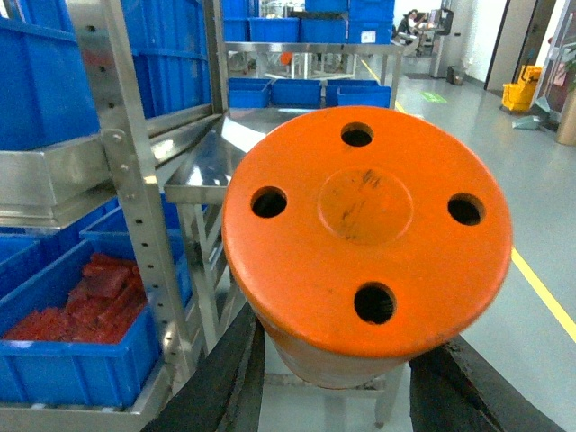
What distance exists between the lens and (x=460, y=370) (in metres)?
0.070

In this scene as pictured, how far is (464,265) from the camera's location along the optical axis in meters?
0.063

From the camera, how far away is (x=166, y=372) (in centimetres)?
79.7

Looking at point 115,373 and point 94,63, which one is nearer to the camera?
point 94,63

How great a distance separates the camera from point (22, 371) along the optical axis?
2.219ft

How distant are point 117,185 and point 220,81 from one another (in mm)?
658

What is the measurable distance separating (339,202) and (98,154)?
1.803 feet

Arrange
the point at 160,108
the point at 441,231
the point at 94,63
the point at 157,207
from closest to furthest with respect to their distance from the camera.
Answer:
the point at 441,231, the point at 94,63, the point at 157,207, the point at 160,108

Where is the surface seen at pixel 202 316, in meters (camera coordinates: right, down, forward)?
(-0.204, 0.205, 0.806)

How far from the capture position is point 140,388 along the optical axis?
762mm

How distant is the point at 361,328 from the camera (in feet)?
0.202

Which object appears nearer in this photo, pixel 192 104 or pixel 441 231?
pixel 441 231

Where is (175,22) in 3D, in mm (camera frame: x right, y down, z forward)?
(-301, -510, 906)

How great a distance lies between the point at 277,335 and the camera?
0.069m

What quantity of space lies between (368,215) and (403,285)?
1.4cm

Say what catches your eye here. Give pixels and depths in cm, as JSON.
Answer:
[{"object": "orange cap", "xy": [367, 238], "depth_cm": 6.3}]

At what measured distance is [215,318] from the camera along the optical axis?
0.829 m
